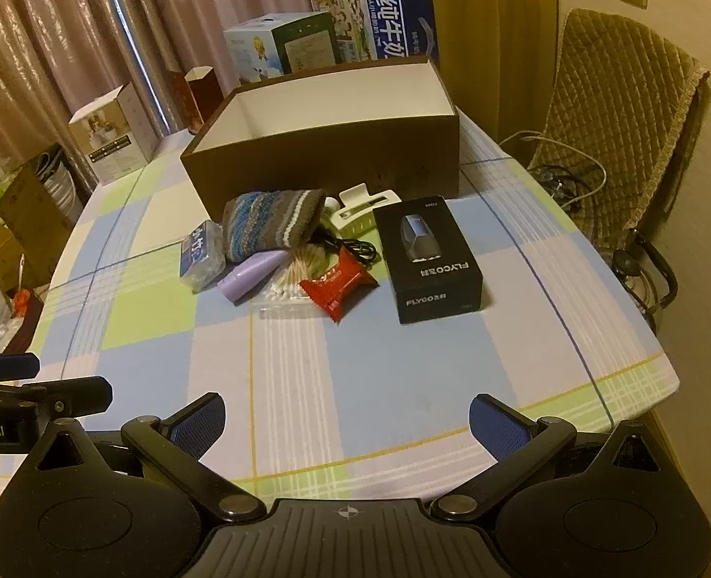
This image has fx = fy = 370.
In the actual world, the spot at <513, 325> is how far from the spot at <241, 217>?
Answer:
32.0 cm.
What's the range from the camera to the spot at <501, 12>?
Answer:
69.9 cm.
Guess how far the spot at <452, 362> is from the lens.
Answer:
31.0 cm.
